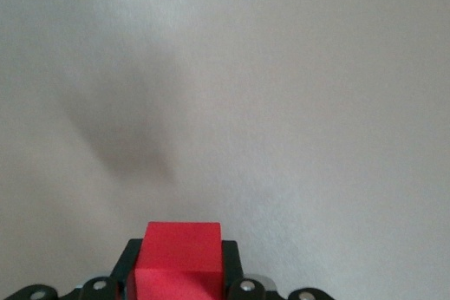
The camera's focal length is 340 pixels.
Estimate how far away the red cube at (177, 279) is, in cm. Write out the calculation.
Actual size ≈ 3.4 cm
Opposite edges: (135, 279), (223, 279)
Size in the image = 223 - 135 = 88 px
Distance = focal length · actual size / size in the image = 340 · 3.4 / 88 = 13.1 cm
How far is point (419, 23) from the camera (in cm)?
20.3
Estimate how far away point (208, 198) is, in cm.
21.7
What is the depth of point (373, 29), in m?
0.20
